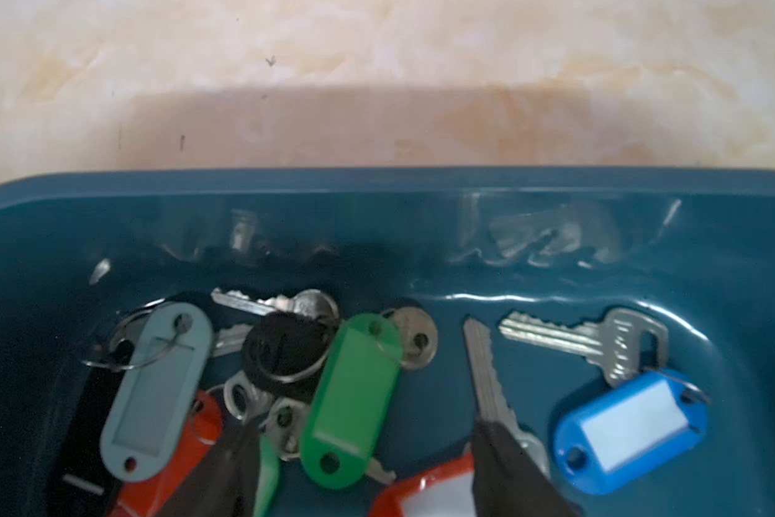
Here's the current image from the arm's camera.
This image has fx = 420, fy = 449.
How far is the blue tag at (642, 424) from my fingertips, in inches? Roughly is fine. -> About 4 inches
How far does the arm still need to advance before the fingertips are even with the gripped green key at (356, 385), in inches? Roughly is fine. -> About 1 inch
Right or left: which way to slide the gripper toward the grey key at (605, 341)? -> Right
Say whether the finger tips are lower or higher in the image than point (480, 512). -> Higher
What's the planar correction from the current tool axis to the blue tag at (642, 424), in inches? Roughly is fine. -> Right: 3 inches; down: 1 inch
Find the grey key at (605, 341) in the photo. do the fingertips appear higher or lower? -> Lower
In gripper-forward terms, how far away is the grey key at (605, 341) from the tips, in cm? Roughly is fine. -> About 4 centimeters
